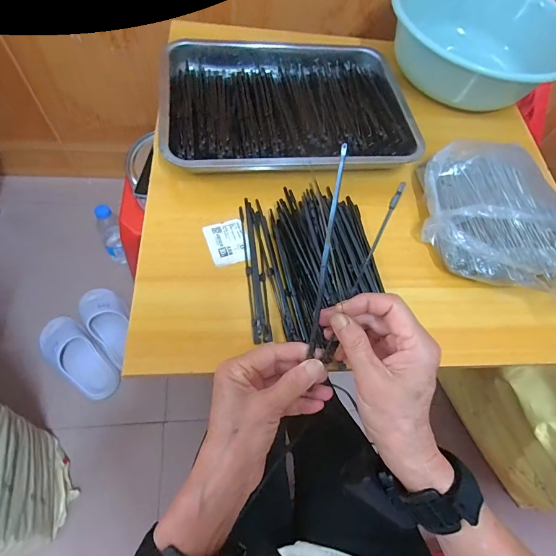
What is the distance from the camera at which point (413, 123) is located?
18.99 inches

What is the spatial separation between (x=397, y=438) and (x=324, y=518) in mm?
318

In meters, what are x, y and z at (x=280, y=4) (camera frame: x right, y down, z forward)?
(0.004, -0.502, 0.641)

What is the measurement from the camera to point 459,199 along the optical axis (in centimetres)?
44.8

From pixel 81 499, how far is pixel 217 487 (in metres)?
0.675

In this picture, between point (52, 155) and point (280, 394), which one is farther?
point (52, 155)

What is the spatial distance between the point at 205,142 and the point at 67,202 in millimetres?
765

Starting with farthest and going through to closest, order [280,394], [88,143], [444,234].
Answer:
[88,143], [444,234], [280,394]

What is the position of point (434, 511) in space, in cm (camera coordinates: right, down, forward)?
(10.9, 16.1, 24.2)

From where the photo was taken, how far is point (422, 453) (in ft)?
0.780

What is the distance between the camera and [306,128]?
0.486 metres

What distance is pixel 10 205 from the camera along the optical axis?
982 mm

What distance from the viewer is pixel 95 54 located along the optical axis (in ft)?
2.373

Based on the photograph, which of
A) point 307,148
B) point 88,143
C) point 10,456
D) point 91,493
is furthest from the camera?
point 88,143

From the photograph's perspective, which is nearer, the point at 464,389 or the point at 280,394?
the point at 280,394

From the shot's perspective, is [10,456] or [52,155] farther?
[52,155]

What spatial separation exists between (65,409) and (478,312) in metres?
0.811

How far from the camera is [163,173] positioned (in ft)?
1.491

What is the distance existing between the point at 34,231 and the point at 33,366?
0.383 meters

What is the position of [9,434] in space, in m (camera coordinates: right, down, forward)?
(-0.442, 0.258, 0.576)

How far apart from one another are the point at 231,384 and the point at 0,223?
3.391ft

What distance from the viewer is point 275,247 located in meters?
0.420

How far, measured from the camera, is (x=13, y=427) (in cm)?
59.5
